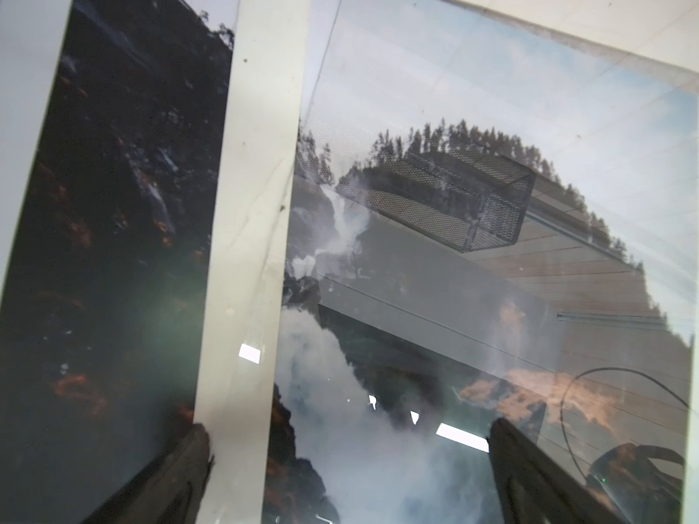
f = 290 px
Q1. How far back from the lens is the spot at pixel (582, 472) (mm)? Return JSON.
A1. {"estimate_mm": 120}

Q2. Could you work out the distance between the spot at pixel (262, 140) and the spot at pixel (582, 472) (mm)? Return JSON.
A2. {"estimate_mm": 178}

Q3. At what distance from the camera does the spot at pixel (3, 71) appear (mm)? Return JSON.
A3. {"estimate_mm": 95}

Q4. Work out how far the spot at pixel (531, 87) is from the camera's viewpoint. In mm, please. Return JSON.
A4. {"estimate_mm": 133}

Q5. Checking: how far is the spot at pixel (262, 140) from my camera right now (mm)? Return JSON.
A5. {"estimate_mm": 108}

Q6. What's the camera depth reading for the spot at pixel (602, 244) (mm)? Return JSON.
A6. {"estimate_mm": 133}

